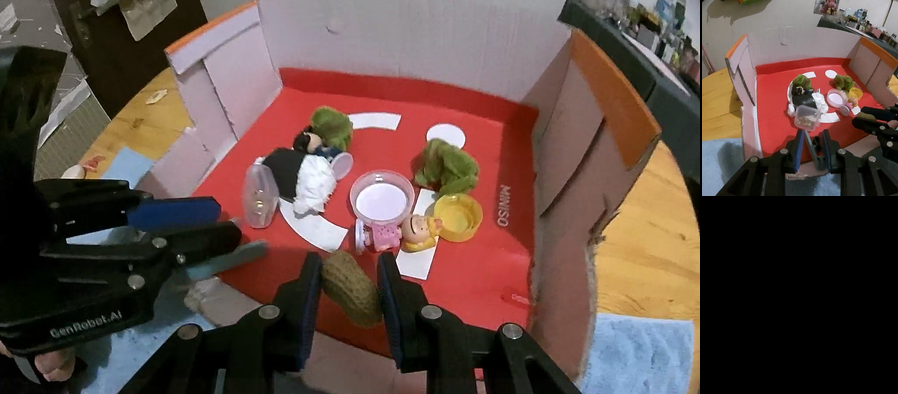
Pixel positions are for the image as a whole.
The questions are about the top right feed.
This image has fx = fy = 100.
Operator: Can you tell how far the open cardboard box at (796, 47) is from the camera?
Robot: 7.8 in
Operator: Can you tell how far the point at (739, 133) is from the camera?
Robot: 5.6 in
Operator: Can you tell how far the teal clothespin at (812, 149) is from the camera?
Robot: 4.2 in
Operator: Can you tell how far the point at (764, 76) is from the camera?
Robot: 8.6 in
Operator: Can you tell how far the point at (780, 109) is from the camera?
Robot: 6.6 in
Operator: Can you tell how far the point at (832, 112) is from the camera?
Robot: 6.6 in
